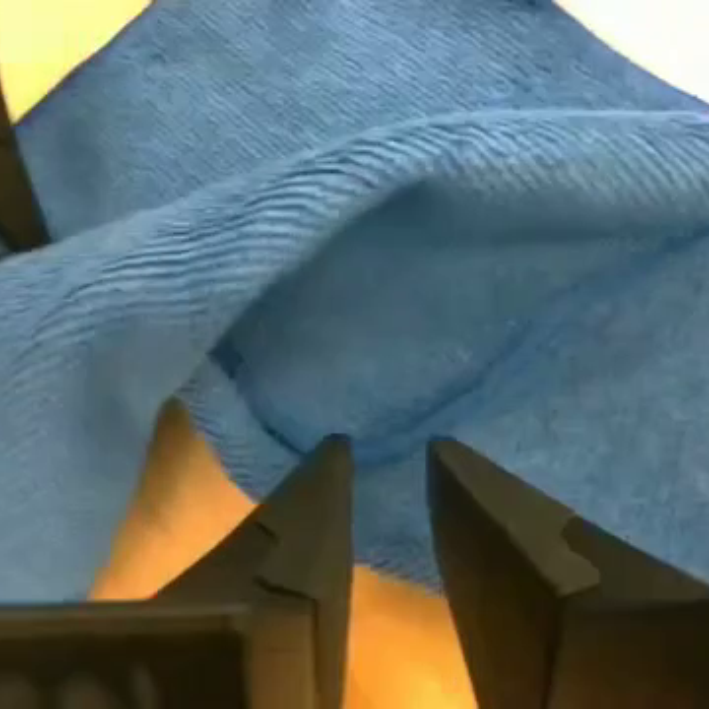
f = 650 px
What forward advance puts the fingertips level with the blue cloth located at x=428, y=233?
2.9 cm
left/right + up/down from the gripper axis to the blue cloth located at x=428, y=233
right 0.6 cm, then up 3.4 cm
